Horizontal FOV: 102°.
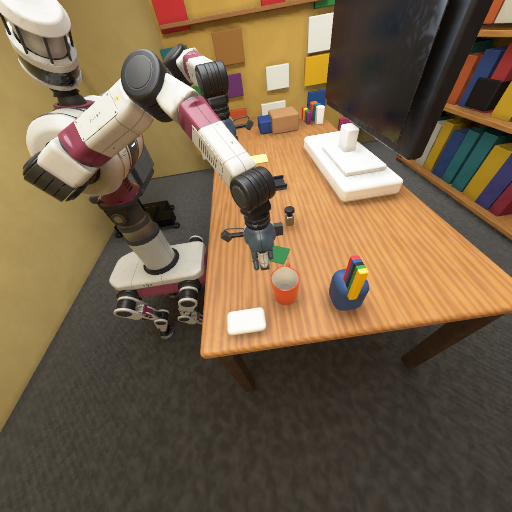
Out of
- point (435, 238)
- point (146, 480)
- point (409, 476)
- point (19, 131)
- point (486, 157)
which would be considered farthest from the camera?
point (486, 157)

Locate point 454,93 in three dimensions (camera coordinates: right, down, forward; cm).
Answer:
(182.1, -149.1, 188.8)

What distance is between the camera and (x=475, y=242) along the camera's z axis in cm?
164.7

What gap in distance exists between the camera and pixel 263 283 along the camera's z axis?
74.2 cm

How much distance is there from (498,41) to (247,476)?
354.7cm

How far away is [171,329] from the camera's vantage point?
4.734ft

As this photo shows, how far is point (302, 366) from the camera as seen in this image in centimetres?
120.9

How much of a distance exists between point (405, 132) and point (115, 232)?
8.805 ft

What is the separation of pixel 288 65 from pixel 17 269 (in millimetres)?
2984

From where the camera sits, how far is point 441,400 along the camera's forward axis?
3.387 feet

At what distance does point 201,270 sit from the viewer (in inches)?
42.58

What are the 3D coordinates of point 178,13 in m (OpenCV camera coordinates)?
(-0.698, -2.183, 1.852)

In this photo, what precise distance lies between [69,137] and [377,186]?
1089mm

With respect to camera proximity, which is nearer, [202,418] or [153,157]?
[202,418]

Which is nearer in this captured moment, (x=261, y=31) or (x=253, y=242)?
(x=253, y=242)

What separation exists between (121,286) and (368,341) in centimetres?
144.5

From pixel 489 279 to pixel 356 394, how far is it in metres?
0.820

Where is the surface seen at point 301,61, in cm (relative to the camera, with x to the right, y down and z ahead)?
(48.7, -208.2, 220.2)

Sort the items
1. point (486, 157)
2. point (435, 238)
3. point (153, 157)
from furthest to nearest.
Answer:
point (153, 157), point (486, 157), point (435, 238)

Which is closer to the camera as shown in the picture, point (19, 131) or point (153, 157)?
point (19, 131)

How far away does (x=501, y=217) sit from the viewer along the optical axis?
1.703 metres

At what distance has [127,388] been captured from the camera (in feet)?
4.087

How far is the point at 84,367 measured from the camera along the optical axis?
1.363 meters
